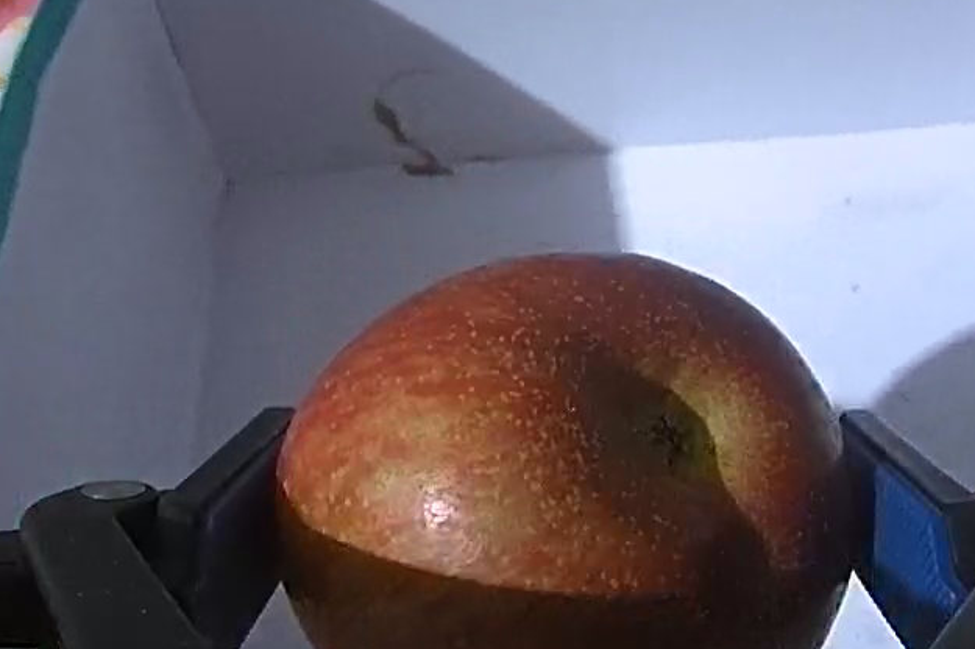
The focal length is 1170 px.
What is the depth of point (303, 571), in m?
0.112
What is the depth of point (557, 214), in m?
0.296
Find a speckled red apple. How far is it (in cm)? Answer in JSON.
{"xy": [565, 509], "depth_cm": 10.3}
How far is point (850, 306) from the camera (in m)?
0.273
